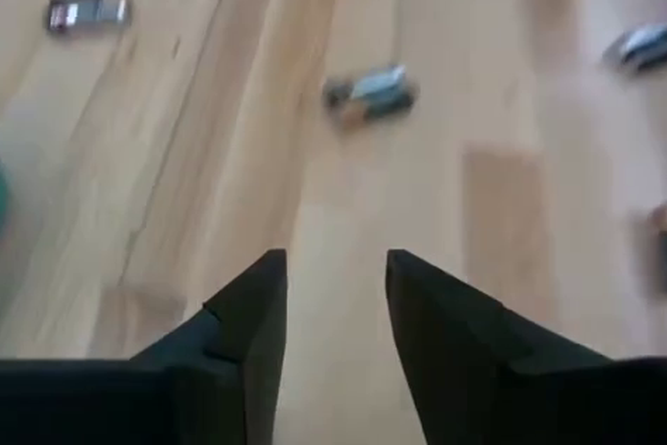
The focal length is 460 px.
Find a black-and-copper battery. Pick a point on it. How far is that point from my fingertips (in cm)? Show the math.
Where the fingertips would meet: at (333, 276), depth ≈ 11.0 cm
Black-and-copper battery: at (376, 95), depth ≈ 26.3 cm
Ahead = object depth - fingertip depth = 26.3 - 11.0 = 15.3 cm
Right of the fingertips ≈ 3.9 cm
Down from the fingertips ≈ -7.8 cm
Total distance = √(ahead² + right² + down²) = √(15.3² + 3.9² + (-7.8)²) = 17.6 cm
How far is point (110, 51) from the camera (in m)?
0.282
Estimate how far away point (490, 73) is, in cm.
29.6
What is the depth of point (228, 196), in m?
0.238
